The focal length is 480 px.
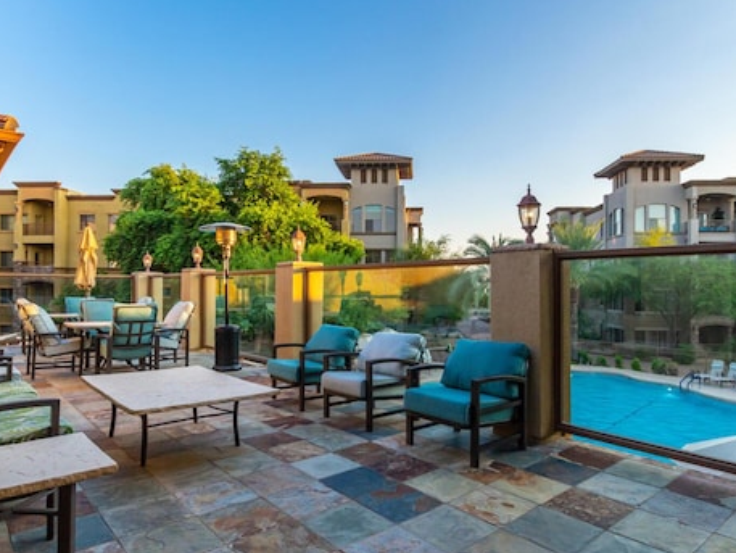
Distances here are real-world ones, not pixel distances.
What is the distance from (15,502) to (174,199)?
54.0ft

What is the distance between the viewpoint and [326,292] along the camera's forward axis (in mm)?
6892

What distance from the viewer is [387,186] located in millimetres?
24814

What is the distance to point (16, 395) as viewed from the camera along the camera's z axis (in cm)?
346

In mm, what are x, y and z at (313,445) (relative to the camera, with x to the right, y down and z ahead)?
(-412, 1297, 3714)

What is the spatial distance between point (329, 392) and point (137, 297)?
25.6 feet

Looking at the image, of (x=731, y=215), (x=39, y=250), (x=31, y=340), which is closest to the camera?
(x=31, y=340)

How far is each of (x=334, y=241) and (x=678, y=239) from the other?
1707 cm

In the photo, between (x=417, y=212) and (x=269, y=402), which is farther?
(x=417, y=212)

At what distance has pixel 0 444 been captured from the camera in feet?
8.15

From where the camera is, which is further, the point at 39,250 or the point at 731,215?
the point at 39,250

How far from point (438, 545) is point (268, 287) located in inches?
247

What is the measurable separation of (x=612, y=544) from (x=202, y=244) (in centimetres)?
1609

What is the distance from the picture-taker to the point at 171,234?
56.3 feet

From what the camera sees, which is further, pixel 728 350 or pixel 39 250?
pixel 39 250

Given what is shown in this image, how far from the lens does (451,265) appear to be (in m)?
5.15

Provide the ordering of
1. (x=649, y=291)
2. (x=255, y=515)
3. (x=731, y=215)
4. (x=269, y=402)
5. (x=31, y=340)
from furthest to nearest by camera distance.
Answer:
(x=731, y=215) > (x=31, y=340) > (x=269, y=402) > (x=649, y=291) > (x=255, y=515)

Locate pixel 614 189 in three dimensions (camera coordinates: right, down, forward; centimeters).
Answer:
(1340, -473, 2559)

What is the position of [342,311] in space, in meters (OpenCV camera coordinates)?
(-0.34, 0.49, 6.66)

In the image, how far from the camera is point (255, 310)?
327 inches

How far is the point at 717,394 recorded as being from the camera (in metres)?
3.40

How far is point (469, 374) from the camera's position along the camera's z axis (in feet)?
12.3

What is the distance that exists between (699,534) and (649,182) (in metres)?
25.6
